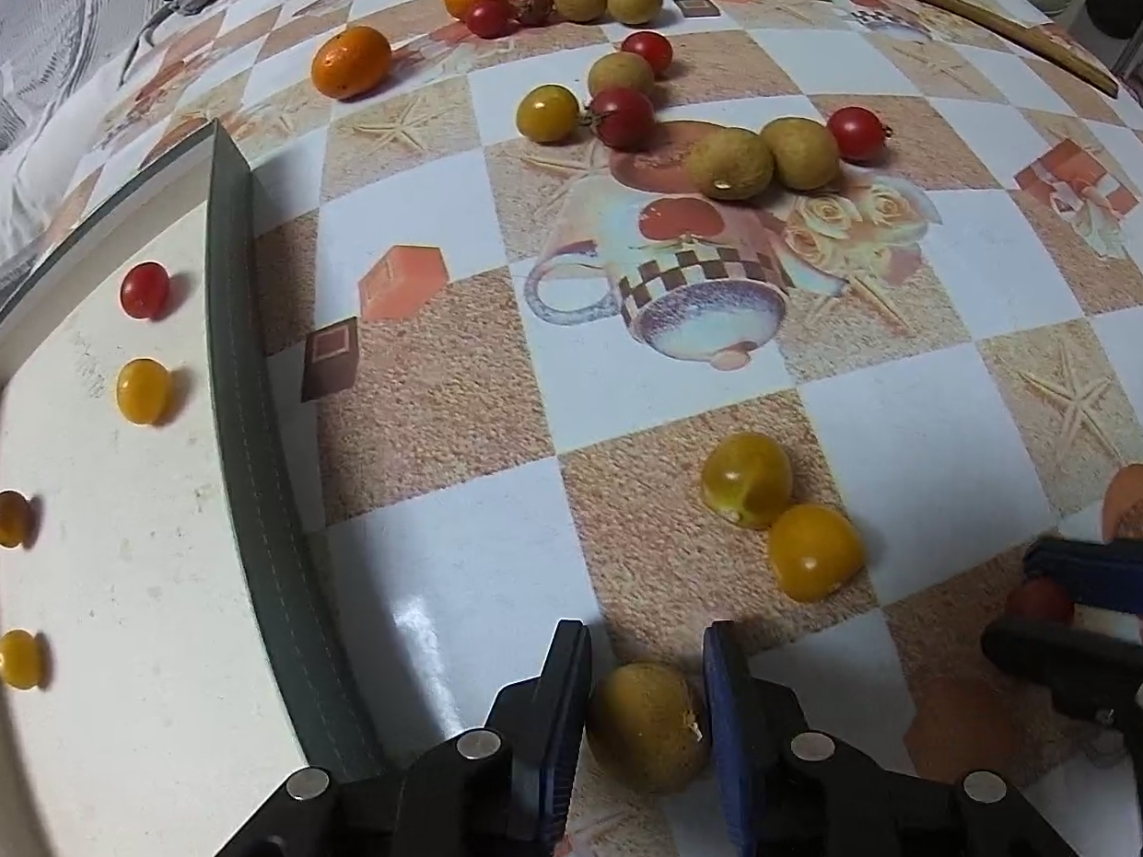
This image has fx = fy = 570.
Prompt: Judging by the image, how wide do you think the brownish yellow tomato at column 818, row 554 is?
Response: About 21 mm, judging by the image.

